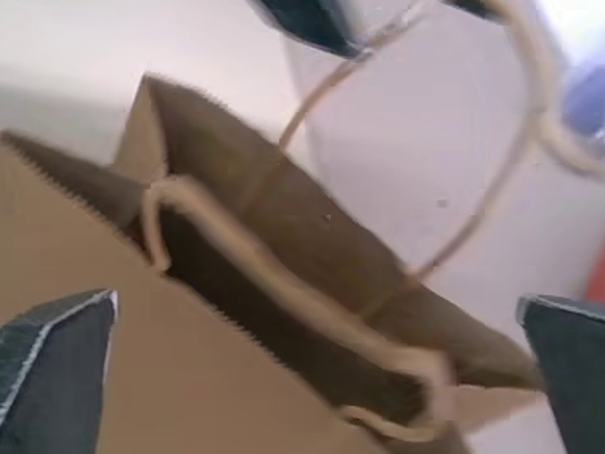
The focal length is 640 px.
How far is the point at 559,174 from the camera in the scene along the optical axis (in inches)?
25.20

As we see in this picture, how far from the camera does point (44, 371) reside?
2.75 inches

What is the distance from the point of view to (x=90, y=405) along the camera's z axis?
86 millimetres

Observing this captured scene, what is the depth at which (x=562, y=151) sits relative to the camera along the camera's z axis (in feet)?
2.162

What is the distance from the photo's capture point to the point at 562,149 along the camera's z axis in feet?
2.165

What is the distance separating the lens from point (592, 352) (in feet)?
0.280

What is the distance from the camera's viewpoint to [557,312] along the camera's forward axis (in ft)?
0.311

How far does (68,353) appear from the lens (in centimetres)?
7.8
